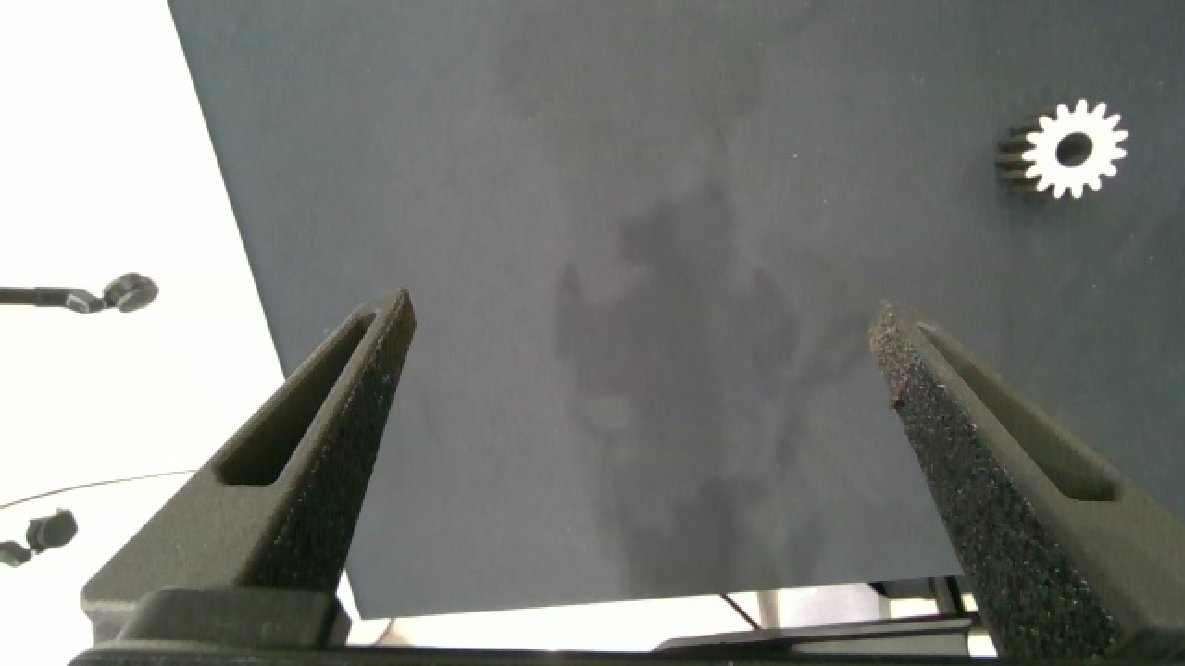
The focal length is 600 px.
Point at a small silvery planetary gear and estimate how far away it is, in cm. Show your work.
Location: (1060, 150)
Endpoints: (1045, 116), (1082, 188)
Apparent span = sqrt((1082 - 1045)^2 + (188 - 116)^2) = 81 px
Real span ≈ 3.7 cm
Depth = focal length * real span / apparent span = 600 * 3.7 / 81 = 27.4 cm
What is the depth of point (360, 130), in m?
0.335
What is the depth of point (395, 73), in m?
0.325
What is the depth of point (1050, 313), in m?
0.309
